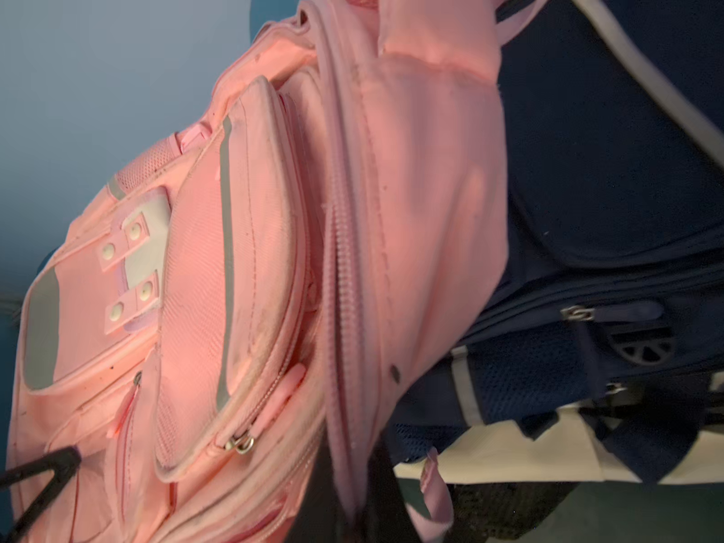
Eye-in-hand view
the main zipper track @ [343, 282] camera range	72 millimetres.
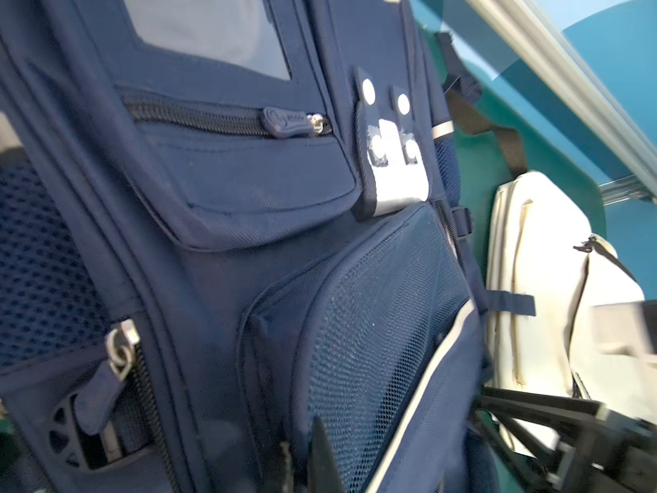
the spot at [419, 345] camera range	163 millimetres.
